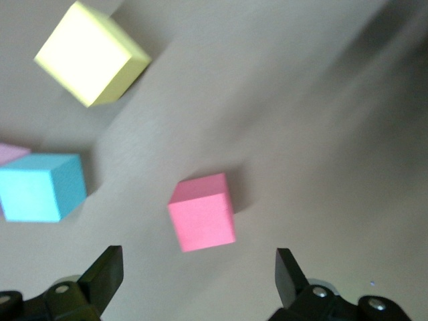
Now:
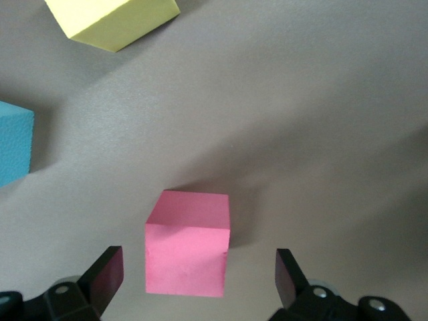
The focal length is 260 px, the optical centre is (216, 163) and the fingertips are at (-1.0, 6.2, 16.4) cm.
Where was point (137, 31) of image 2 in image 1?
[127, 83]
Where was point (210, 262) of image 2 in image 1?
[219, 218]
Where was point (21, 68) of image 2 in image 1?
[62, 130]
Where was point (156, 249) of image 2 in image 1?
[179, 220]
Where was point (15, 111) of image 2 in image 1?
[68, 158]
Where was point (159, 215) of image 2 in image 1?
[176, 197]
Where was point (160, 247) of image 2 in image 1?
[182, 218]
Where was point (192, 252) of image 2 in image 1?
[204, 215]
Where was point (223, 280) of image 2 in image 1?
[231, 229]
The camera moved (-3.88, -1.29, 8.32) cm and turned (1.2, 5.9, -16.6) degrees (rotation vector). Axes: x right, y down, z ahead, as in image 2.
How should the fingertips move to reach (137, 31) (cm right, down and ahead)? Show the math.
Match in image 1: (127, 83)
Lens distortion: small
Without the rotation = (127, 83) rotated by (-1.2, -5.9, 16.6) degrees = (124, 59)
Parallax in y = 59 - 31 = 28 px
Pixels from centre = 59 - 163 = -104 px
Depth = (focal length · move down - pixels from centre · move ahead) / parallax = (260 · (-1.29) - (-104) · 8.32) / 28 = (-335.4 - (-865.28)) / 28 = 529.88 / 28 = 18.9 cm
Right of the camera = (x - centre x) · depth / focal length = (137 - 216) · 18.9 / 260 = -5.7 cm
Down from the camera = (y - centre y) · depth / focal length = (31 - 163) · 18.9 / 260 = -9.6 cm
Offset = (right, down, depth) - fingertips = (-5.7, -9.6, 18.9) - (-1.0, 6.2, 16.4) = (-4.7, -15.8, 2.5) cm
Would closing now pinch that exact spot? no
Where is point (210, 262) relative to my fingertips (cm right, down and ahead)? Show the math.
Match in image 1: (219, 218)
Lens distortion: small
Without the rotation = (219, 218) rotated by (-1.2, -5.9, 16.6) degrees = (176, 219)
Parallax in y = 219 - 262 = -43 px
Pixels from centre = 219 - 163 = 56 px
Depth = (focal length · move down - pixels from centre · move ahead) / parallax = (260 · (-1.29) - 56 · 8.32) / (-43) = (-335.4 - 465.92) / (-43) = -801.32 / (-43) = 18.6 cm
Right of the camera = (x - centre x) · depth / focal length = (210 - 216) · 18.6 / 260 = -0.4 cm
Down from the camera = (y - centre y) · depth / focal length = (262 - 163) · 18.6 / 260 = 7.1 cm
Offset = (right, down, depth) - fingertips = (-0.4, 7.1, 18.6) - (-1.0, 6.2, 16.4) = (0.6, 0.9, 2.2) cm
Would closing now pinch that exact spot? no
